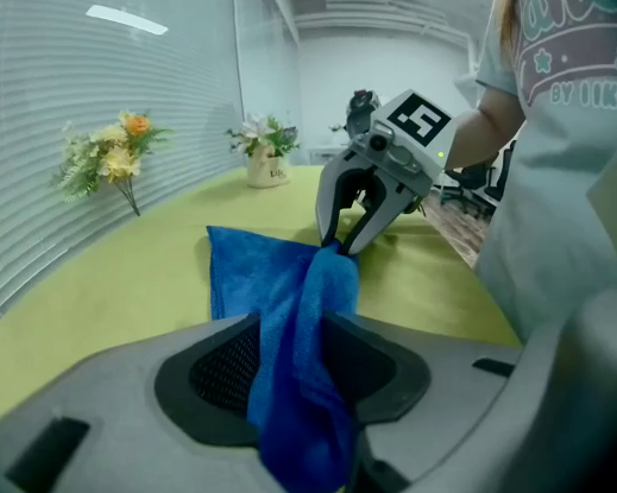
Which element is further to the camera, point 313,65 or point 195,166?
point 313,65

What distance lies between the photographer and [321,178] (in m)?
0.184

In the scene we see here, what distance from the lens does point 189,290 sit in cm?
15.5

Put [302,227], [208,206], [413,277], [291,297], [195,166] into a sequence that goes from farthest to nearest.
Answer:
1. [195,166]
2. [208,206]
3. [302,227]
4. [413,277]
5. [291,297]

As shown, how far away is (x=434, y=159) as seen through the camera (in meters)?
0.146

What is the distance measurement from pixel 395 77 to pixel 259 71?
8.003ft

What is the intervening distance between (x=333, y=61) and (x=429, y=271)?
327.5cm

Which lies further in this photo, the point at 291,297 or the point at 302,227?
the point at 302,227

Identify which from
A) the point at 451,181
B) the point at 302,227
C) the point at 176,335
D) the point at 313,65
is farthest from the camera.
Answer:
the point at 451,181

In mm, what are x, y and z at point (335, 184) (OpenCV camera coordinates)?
(30, -64, 181)

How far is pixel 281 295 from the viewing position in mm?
148

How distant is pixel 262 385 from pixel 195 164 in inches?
25.75

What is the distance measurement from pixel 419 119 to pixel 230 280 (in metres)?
0.250

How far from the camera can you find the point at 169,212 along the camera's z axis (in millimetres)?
326

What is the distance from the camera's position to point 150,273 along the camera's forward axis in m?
0.168

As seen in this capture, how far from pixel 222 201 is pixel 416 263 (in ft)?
1.243

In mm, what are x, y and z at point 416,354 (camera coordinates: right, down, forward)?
(39, 39, 56)

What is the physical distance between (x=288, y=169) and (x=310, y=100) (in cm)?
264.0

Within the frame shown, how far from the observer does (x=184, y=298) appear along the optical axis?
146mm

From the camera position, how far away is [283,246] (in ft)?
0.644

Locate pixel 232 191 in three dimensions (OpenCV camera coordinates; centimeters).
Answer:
(-19.8, -14.2, 42.7)

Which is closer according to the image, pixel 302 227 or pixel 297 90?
pixel 302 227

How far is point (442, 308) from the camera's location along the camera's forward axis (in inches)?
5.57
